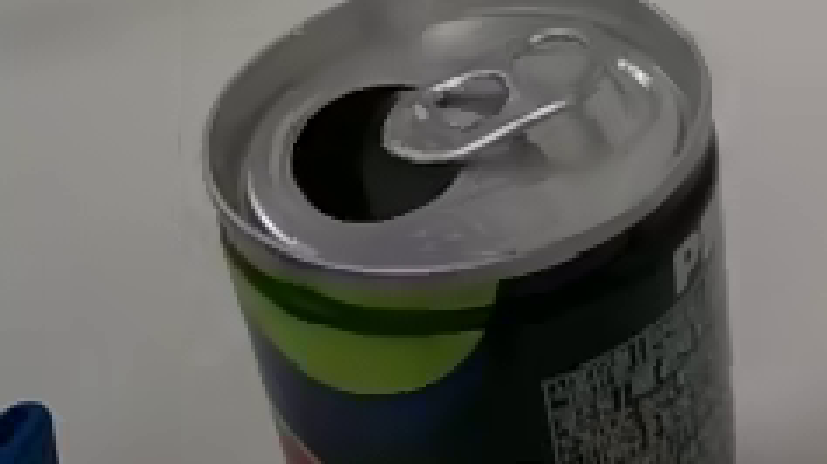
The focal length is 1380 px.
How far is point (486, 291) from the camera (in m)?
0.121
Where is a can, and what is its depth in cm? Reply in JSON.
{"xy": [486, 305], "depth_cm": 12.2}
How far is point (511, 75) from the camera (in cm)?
14.5
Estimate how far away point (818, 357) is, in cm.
24.6
